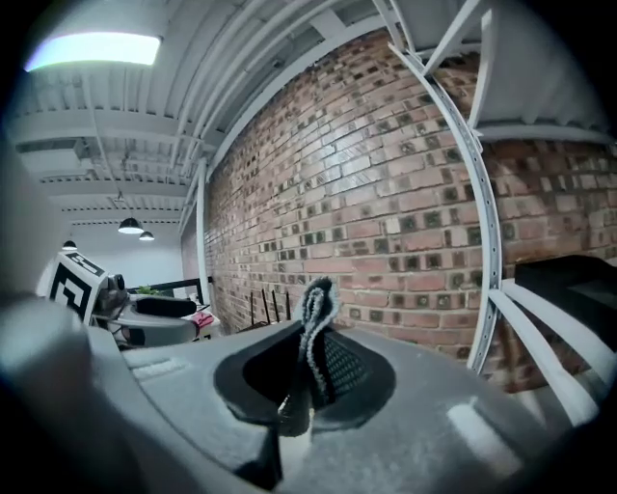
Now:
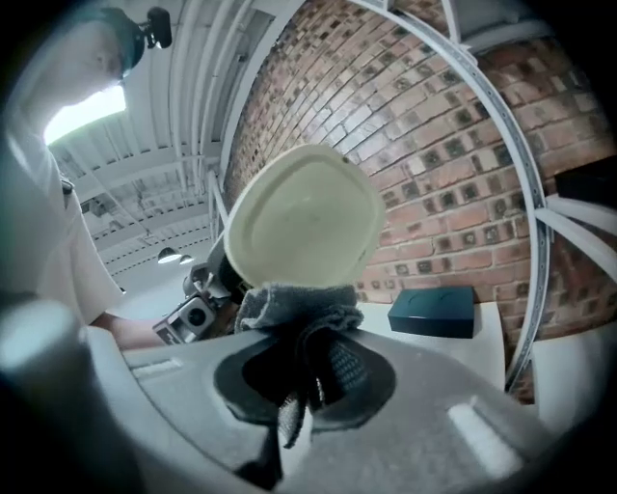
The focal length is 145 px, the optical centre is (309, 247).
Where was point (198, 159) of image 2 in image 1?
[196, 142]
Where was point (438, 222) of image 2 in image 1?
[397, 280]
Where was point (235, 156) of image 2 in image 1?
[232, 154]
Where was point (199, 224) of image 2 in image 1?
[172, 205]
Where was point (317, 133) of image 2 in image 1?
[315, 165]
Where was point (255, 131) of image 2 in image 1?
[260, 139]
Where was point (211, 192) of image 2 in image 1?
[196, 178]
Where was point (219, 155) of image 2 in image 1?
[217, 146]
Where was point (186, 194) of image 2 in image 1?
[171, 171]
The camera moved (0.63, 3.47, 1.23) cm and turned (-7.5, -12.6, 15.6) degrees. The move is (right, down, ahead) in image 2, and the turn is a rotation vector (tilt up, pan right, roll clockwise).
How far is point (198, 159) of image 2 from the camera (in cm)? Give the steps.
In image 1: (196, 142)
Lens distortion: too large to triangulate
Estimated depth: about 137.8 cm
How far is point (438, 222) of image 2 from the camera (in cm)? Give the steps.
In image 1: (397, 280)
Lens distortion: too large to triangulate
Estimated depth: about 33.4 cm
